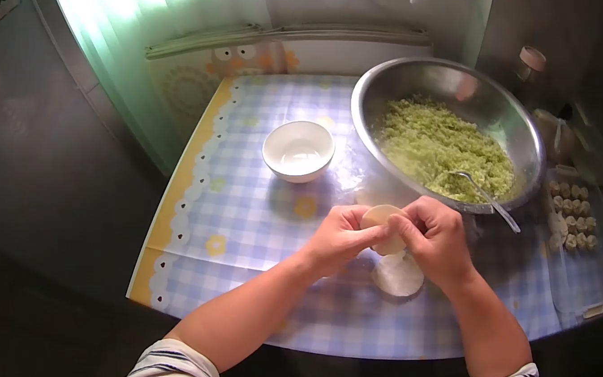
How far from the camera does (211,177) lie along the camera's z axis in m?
0.479

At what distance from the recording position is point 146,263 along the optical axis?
39.2 centimetres

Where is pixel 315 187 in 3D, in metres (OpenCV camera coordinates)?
(0.023, -0.002, 0.448)

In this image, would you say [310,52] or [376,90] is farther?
[310,52]

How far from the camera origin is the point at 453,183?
42.2cm

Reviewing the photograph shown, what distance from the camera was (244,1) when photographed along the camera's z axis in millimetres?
548

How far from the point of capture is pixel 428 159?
0.438 meters

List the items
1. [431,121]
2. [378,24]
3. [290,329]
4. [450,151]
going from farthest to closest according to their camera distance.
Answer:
[378,24]
[431,121]
[450,151]
[290,329]

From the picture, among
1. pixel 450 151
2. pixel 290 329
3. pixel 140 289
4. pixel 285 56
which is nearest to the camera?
pixel 290 329

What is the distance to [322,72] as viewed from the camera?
2.015 ft

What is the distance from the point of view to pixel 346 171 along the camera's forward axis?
422mm

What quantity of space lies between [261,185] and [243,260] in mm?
133

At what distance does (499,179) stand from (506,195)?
36mm

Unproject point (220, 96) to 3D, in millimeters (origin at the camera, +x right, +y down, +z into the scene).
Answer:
(-191, -216, 608)

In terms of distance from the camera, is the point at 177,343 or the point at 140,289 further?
the point at 140,289

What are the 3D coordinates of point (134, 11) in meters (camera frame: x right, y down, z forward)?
(-0.482, -0.503, 0.561)

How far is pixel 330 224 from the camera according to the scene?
1.060ft

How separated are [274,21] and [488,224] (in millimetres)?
635

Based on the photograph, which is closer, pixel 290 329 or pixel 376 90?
pixel 290 329

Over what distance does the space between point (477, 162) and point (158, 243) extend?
56.9 cm

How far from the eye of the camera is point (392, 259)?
0.367m

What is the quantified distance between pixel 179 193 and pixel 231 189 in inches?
3.95

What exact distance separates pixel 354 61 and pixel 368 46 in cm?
5.0
